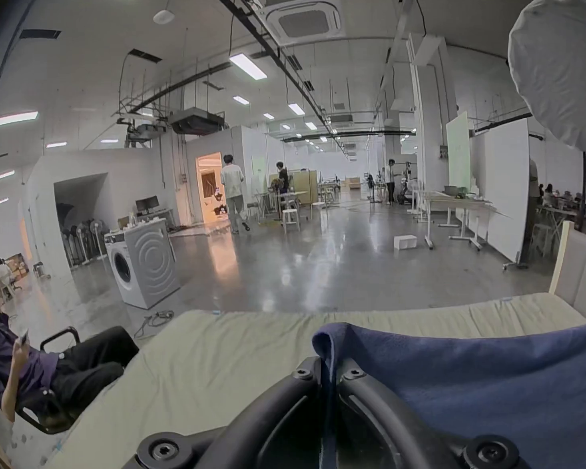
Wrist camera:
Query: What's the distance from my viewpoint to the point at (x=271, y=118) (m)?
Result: 7.32
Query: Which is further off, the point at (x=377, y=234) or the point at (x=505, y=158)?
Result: point at (x=377, y=234)
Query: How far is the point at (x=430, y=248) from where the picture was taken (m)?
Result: 2.85
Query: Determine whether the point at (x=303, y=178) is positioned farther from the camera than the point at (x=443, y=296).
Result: yes
